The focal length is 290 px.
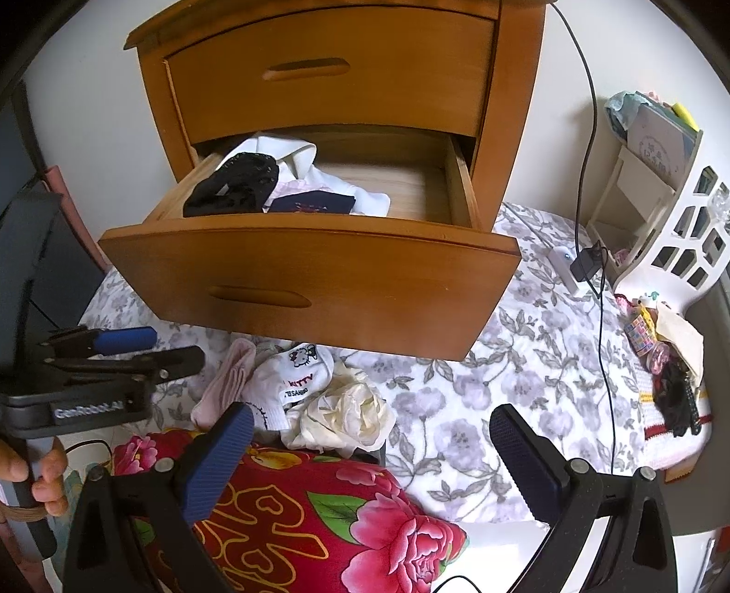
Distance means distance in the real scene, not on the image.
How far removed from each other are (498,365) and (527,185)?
0.505m

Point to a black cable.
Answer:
(603, 277)

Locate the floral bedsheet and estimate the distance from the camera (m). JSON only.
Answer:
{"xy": [526, 365], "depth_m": 0.379}

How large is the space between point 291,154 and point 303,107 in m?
0.075

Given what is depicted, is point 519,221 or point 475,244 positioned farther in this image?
point 519,221

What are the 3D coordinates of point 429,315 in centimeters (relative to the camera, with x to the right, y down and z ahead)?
(4.9, 1.4, 21.2)

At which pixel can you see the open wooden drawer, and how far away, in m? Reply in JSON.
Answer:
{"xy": [309, 277], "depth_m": 0.199}

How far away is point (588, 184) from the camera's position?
54.7 centimetres

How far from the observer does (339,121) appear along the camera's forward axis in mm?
279

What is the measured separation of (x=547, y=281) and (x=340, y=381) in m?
0.444

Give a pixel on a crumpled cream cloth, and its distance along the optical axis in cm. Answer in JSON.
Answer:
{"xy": [350, 411], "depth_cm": 26.7}

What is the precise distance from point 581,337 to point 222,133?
0.655 metres

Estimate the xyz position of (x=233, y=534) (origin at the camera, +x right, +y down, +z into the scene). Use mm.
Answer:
(-91, 158, 126)

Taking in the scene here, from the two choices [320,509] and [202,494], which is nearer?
[202,494]

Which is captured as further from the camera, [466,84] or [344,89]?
[344,89]

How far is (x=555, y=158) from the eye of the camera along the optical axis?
0.528 meters

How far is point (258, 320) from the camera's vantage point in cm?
26.1

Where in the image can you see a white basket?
(688, 236)

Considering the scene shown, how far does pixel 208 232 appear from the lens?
0.574ft

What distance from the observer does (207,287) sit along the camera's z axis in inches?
8.96

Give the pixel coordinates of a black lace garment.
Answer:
[235,187]

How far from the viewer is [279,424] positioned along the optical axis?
10.63 inches

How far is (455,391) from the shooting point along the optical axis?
0.362 m
